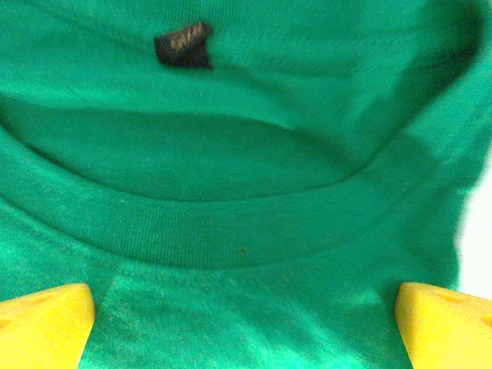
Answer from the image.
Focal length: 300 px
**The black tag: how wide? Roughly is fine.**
0.01 metres.

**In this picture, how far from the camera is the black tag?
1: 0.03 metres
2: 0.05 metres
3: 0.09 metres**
3

